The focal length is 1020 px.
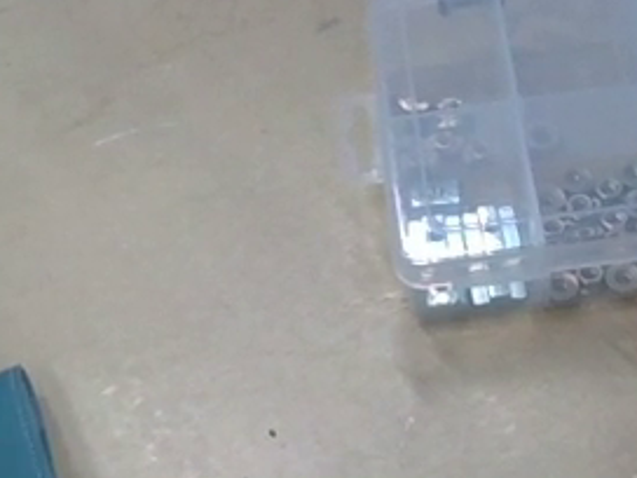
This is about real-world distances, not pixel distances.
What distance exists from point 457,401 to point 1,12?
11.79 inches

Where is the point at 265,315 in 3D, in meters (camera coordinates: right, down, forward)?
(-0.020, 0.029, 0.384)

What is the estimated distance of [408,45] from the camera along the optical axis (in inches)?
15.60

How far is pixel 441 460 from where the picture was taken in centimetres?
33.9

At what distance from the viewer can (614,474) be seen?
32.7 cm

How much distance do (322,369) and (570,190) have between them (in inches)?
4.20

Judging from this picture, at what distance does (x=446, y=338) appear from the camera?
1.201ft

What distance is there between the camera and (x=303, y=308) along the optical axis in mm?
383

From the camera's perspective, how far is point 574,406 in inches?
13.53

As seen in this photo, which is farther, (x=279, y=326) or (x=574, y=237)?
(x=279, y=326)

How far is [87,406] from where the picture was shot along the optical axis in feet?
1.222

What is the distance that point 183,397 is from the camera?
1.209 ft

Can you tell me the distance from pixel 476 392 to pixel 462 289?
0.120 feet

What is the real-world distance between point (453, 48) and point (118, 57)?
0.164 m

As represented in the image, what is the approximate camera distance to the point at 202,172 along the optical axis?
428mm

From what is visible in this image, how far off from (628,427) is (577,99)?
4.61 inches

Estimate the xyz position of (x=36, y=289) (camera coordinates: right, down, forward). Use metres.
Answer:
(-0.112, 0.021, 0.407)

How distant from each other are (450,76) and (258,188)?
0.295ft

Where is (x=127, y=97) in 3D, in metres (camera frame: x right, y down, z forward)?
(-0.084, -0.061, 0.460)
